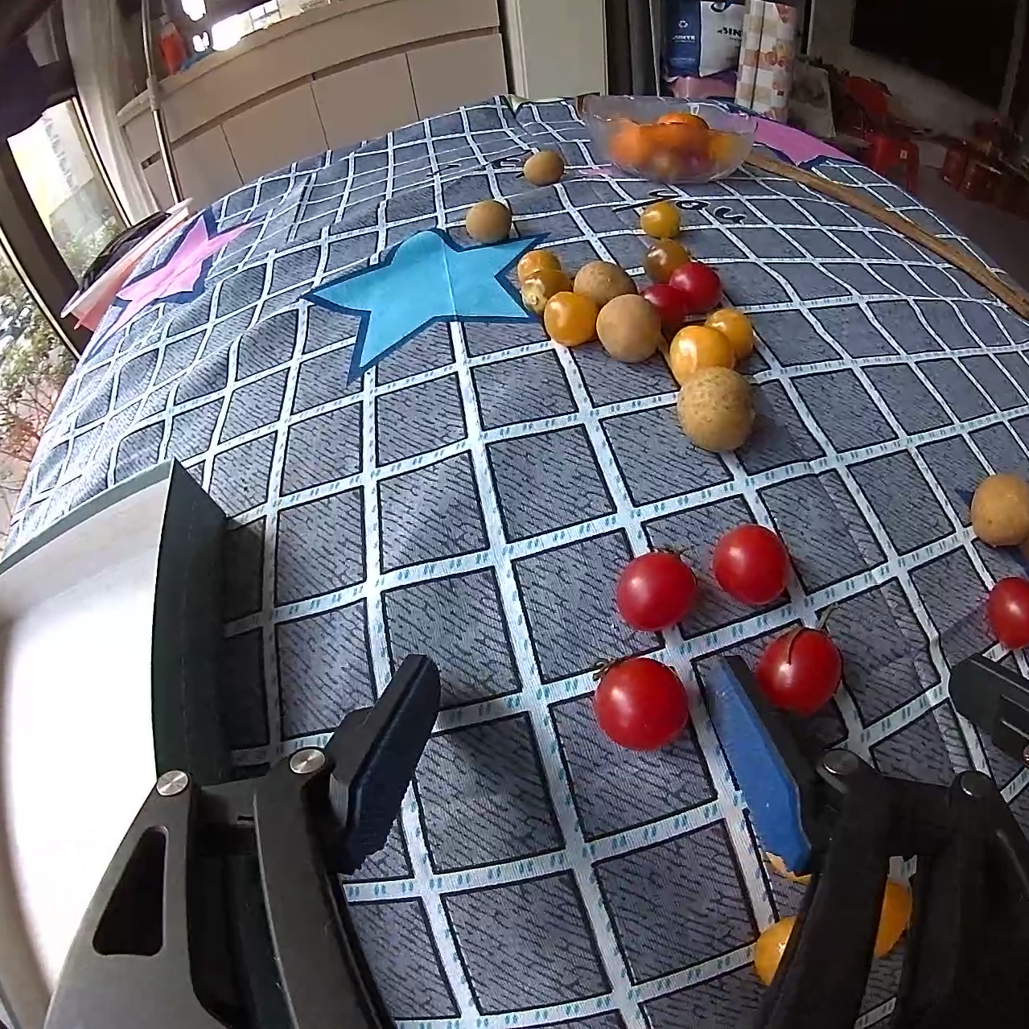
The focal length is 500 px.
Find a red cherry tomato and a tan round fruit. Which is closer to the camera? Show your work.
Red cherry tomato: pixel (640, 700), depth ≈ 10.7 cm
Tan round fruit: pixel (716, 405), depth ≈ 14.0 cm
Compare the depths: 10.7 < 14.0
Closer: red cherry tomato
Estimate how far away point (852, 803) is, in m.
0.063
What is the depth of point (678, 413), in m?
0.151
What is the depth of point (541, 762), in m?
0.114
